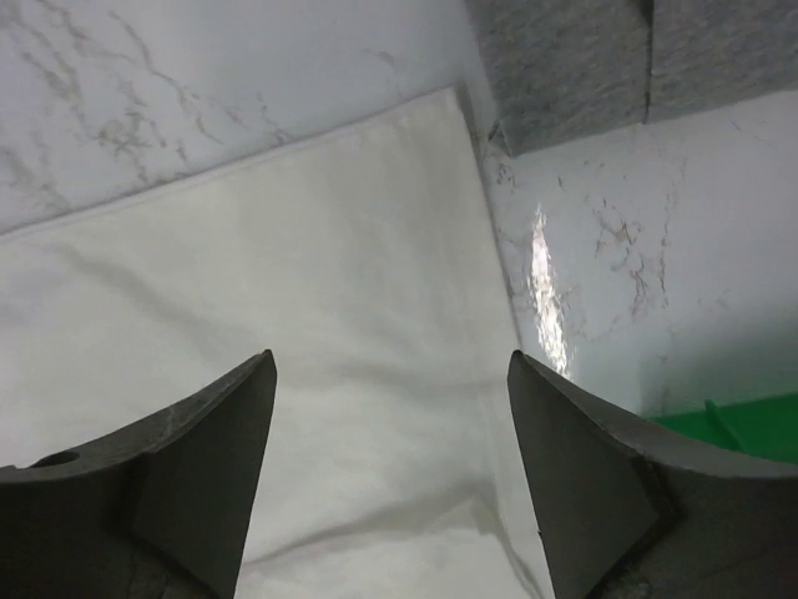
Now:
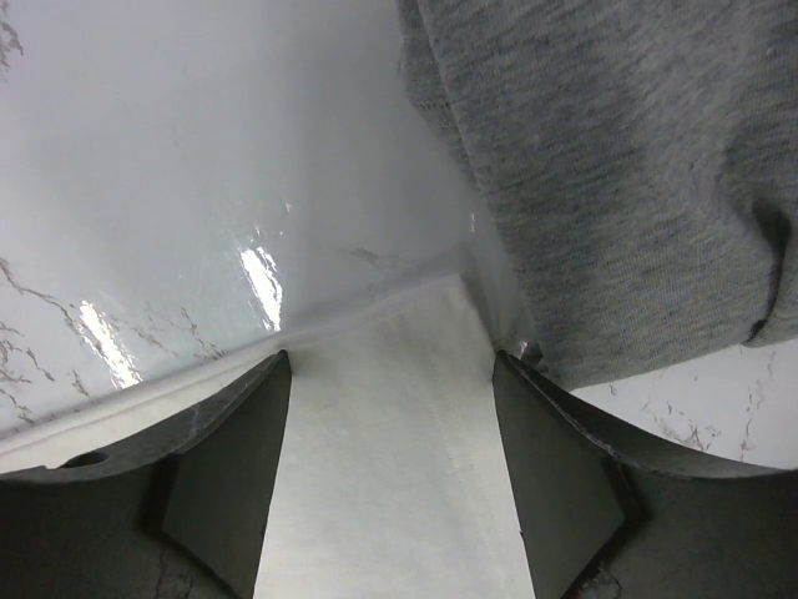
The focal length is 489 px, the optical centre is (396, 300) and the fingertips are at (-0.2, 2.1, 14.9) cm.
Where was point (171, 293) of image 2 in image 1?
[253, 83]
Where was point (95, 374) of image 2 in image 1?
[192, 144]
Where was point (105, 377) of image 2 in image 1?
[199, 147]
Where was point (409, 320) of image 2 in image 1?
[416, 119]
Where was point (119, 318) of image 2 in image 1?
[214, 98]
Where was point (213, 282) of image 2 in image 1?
[283, 75]
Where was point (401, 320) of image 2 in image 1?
[410, 119]
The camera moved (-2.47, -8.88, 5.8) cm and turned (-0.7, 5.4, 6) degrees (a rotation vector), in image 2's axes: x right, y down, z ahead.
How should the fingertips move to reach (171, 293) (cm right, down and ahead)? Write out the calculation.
In image 1: (253, 83)
Lens distortion: small
Corrected for the turn = (253, 83) rotated by (0.7, -5.4, -6) degrees = (177, 87)
Shift in y = 87 - 293 = -206 px
Pixels from centre = 87 - 300 = -213 px
Depth = (focal length * move down - pixels from centre * move ahead) / shift = (489 * (-8.88) - (-213) * 5.8) / (-206) = (-4342.32 - (-1235.4)) / (-206) = -3106.92 / (-206) = 15.1 cm
Right of the camera = (x - centre x) * depth / focal length = (171 - 396) * 15.1 / 489 = -6.9 cm
Down from the camera = (y - centre y) * depth / focal length = (293 - 300) * 15.1 / 489 = -0.2 cm
From the fingertips = (right, down, depth) - fingertips = (-6.9, -0.2, 15.1) - (-0.2, 2.1, 14.9) = (-6.7, -2.3, 0.2) cm
If I closed now, would that point be between the fingertips? no
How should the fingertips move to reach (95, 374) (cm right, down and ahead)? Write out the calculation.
In image 1: (192, 144)
Lens distortion: small
Corrected for the turn = (192, 144) rotated by (0.7, -5.4, -6) degrees = (118, 156)
Shift in y = 156 - 374 = -218 px
Pixels from centre = 156 - 300 = -144 px
Depth = (focal length * move down - pixels from centre * move ahead) / shift = (489 * (-8.88) - (-144) * 5.8) / (-218) = (-4342.32 - (-835.2)) / (-218) = -3507.12 / (-218) = 16.1 cm
Right of the camera = (x - centre x) * depth / focal length = (95 - 396) * 16.1 / 489 = -9.9 cm
Down from the camera = (y - centre y) * depth / focal length = (374 - 300) * 16.1 / 489 = 2.4 cm
From the fingertips = (right, down, depth) - fingertips = (-9.9, 2.4, 16.1) - (-0.2, 2.1, 14.9) = (-9.7, 0.3, 1.2) cm
If I closed now, would that point be between the fingertips? no
